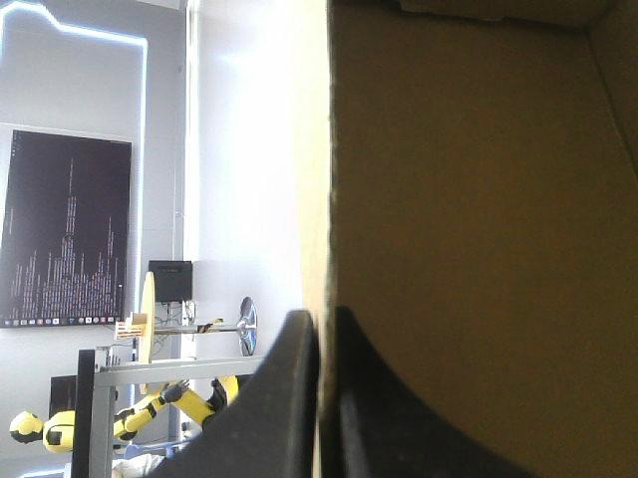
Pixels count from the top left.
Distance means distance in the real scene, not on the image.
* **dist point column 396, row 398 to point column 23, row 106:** 5.717 m
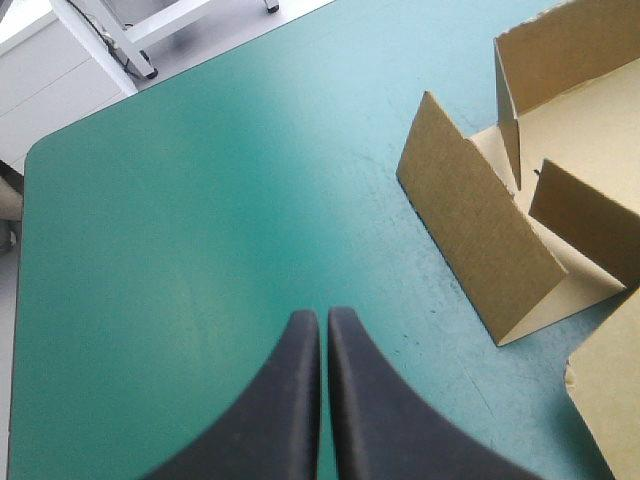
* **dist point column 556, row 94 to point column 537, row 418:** 0.281 m
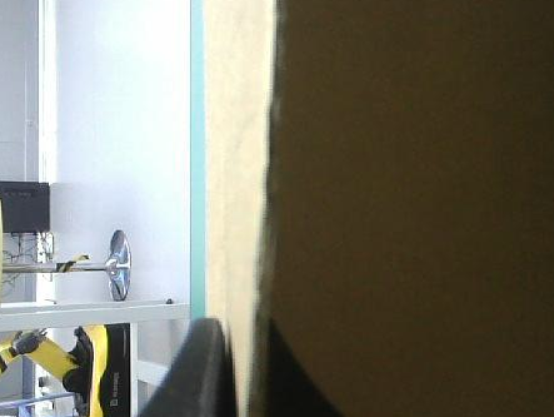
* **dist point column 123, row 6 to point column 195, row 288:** 3.282 m
